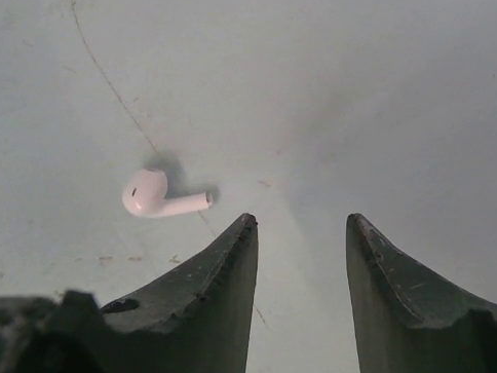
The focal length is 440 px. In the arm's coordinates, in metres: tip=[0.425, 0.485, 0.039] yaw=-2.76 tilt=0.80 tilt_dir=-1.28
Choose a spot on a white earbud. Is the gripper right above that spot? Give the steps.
White earbud: at (145, 201)
Where the gripper would land: (294, 208)
Error right in the image ≈ -0.054 m
Error up in the image ≈ 0.005 m
Image right, in the arm's axes = (cos(yaw), sin(yaw)) = (cos(-2.76), sin(-2.76)) = (-0.928, -0.372)
Image up, in the arm's axes = (-sin(yaw), cos(yaw)) = (0.372, -0.928)
Move = error right × image right + error up × image up = -0.054 × (-0.928, -0.372) + 0.005 × (0.372, -0.928) = (0.052, 0.015) m
Goal = tip + move = (0.425, 0.485) + (0.052, 0.015) = (0.477, 0.500) m
Length of the move = √(0.052² + 0.015²) = 0.054 m
Lined up (within 0.02 m)? 0.054 ≥ 0.02, so no
